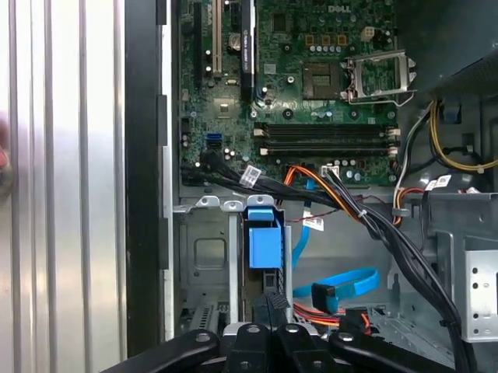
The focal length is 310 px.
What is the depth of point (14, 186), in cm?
35.2
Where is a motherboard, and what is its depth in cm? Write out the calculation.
Position in the image: (275, 93)
Opposite edges: (180, 92), (382, 94)
Apparent span = √((382 − 180)² + (94 − 92)²) = 202 px
Real span ≈ 22.0 cm
Distance = focal length × real span ÷ apparent span = 310 × 22.0 ÷ 202 = 33.8 cm
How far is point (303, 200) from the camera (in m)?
0.29
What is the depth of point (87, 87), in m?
0.36
